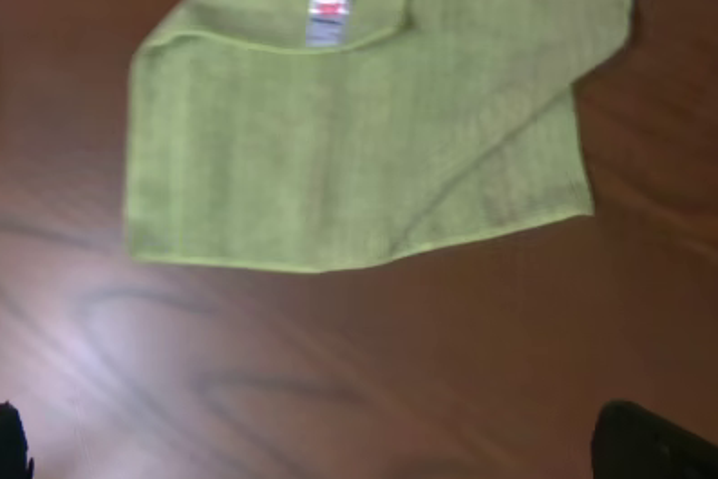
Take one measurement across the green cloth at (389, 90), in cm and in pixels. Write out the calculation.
Physical span ≈ 27.5 cm
Endpoints: (132, 90), (570, 90)
Span in the image = 570 - 132 = 438 px
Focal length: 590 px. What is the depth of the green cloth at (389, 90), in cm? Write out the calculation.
Distance = focal length * physical span / span in the image = 590 * 27.5 / 438 = 37.0 cm
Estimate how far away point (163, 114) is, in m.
0.38
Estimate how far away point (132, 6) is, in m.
0.38
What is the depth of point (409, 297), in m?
0.37
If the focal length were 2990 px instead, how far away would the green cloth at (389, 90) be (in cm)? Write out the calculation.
Distance = focal length * physical span / span in the image = 2990 * 27.5 / 438 = 187.7 cm
